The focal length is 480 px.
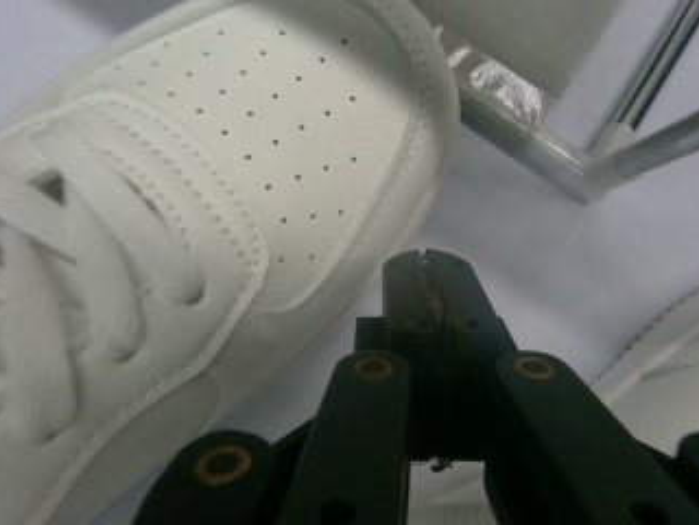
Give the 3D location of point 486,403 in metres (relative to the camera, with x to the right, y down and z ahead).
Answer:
(0.022, 0.023, 0.076)

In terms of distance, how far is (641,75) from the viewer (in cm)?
17.2

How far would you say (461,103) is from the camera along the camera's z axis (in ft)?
0.555

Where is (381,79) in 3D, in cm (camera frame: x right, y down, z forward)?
(1.0, -5.7, 14.7)

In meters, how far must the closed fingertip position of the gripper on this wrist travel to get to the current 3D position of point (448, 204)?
0.067

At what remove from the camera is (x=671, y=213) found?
6.68 inches

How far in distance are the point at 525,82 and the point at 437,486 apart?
147 mm

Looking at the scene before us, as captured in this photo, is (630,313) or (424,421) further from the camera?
(630,313)

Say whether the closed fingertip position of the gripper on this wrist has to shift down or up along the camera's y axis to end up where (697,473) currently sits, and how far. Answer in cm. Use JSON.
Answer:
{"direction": "down", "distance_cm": 1.8}

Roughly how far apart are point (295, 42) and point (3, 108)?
108 millimetres

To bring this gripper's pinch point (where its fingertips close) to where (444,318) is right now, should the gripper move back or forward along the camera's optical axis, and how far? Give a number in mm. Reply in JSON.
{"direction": "back", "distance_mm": 28}

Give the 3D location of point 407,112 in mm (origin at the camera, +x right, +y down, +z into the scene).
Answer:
(18, -47, 147)

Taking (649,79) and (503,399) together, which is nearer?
(503,399)

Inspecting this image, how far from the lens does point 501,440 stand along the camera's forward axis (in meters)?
0.070

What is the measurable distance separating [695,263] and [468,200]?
9.0 cm

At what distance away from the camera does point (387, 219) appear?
147 millimetres

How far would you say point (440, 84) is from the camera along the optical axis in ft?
0.480

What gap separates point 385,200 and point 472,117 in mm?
53

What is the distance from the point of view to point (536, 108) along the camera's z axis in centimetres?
16.9

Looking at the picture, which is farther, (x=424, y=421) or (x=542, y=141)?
(x=542, y=141)

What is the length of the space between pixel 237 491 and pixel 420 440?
35 mm

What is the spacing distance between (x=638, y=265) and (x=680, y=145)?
0.063 metres

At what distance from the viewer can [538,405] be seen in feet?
0.201

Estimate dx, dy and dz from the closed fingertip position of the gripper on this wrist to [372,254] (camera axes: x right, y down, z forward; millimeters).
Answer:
(-9, -9, 36)

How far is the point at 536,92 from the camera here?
0.170 meters
